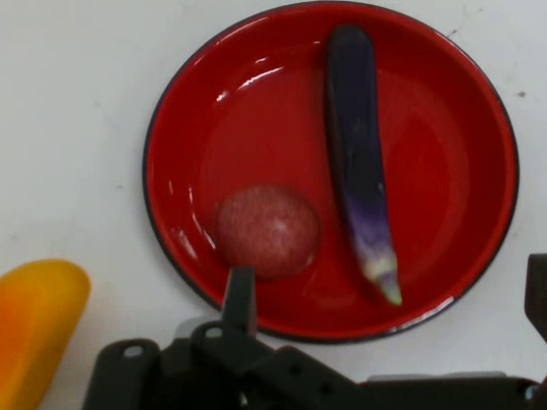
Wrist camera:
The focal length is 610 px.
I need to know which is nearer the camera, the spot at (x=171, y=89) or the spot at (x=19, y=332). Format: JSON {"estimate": "spot at (x=19, y=332)"}
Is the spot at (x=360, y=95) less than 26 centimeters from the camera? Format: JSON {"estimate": false}
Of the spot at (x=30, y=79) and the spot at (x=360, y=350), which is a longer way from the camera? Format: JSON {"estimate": "spot at (x=30, y=79)"}
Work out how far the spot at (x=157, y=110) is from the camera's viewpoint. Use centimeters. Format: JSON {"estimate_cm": 42.1}
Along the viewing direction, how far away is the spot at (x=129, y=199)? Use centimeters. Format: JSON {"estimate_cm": 43.7}
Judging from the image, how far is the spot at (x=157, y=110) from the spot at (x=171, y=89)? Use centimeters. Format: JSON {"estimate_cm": 1.9}
